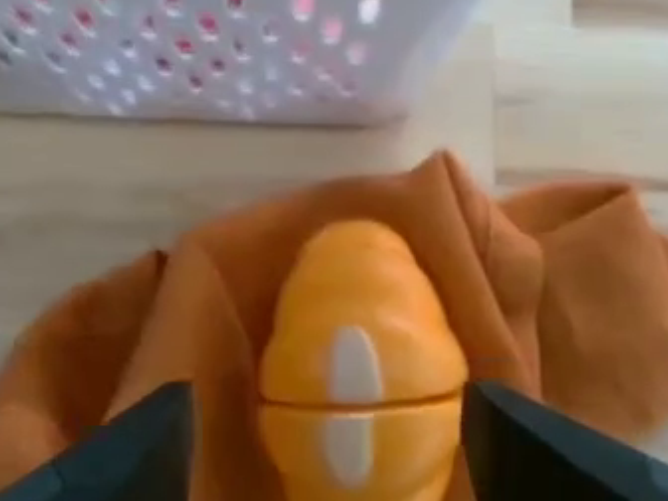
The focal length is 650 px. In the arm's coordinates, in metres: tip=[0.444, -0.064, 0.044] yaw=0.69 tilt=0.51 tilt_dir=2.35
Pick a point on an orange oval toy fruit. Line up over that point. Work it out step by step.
Orange oval toy fruit: pixel (362, 376)
Spot straight below the gripper: (336, 402)
Error right in the image ≈ 0.004 m
Error up in the image ≈ 0.005 m
Image right, in the arm's axes = (cos(yaw), sin(yaw)) = (cos(0.69), sin(0.69)) = (0.771, 0.637)
Image up, in the arm's axes = (-sin(yaw), cos(yaw)) = (-0.637, 0.771)
Move = error right × image right + error up × image up = 0.004 × (0.771, 0.637) + 0.005 × (-0.637, 0.771) = (0.000, 0.006) m
Target = tip + move = (0.444, -0.064) + (0.000, 0.006) = (0.444, -0.058) m
Length of the move = √(0.000² + 0.006²) = 0.006 m
Lined up before moving (within 0.02 m)? 0.006 < 0.02, so yes
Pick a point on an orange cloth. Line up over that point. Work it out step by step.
Orange cloth: pixel (591, 315)
Spot straight below the gripper: (336, 402)
Error right in the image ≈ 0.059 m
Error up in the image ≈ 0.020 m
Image right, in the arm's axes = (cos(yaw), sin(yaw)) = (cos(0.69), sin(0.69)) = (0.771, 0.637)
Image up, in the arm's axes = (-sin(yaw), cos(yaw)) = (-0.637, 0.771)
Move = error right × image right + error up × image up = 0.059 × (0.771, 0.637) + 0.020 × (-0.637, 0.771) = (0.033, 0.053) m
Target = tip + move = (0.444, -0.064) + (0.033, 0.053) = (0.477, -0.011) m
Length of the move = √(0.033² + 0.053²) = 0.062 m
Lined up before moving (within 0.02 m)? 0.062 ≥ 0.02, so no
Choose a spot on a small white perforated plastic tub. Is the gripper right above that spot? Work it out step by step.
Small white perforated plastic tub: pixel (273, 28)
Spot straight below the gripper: (336, 402)
Error right in the image ≈ -0.011 m
Error up in the image ≈ 0.066 m
Image right, in the arm's axes = (cos(yaw), sin(yaw)) = (cos(0.69), sin(0.69)) = (0.771, 0.637)
Image up, in the arm's axes = (-sin(yaw), cos(yaw)) = (-0.637, 0.771)
Move = error right × image right + error up × image up = -0.011 × (0.771, 0.637) + 0.066 × (-0.637, 0.771) = (-0.051, 0.044) m
Target = tip + move = (0.444, -0.064) + (-0.051, 0.044) = (0.393, -0.020) m
Length of the move = √((-0.051)² + 0.044²) = 0.067 m
Lined up (within 0.02 m)? 0.067 ≥ 0.02, so no
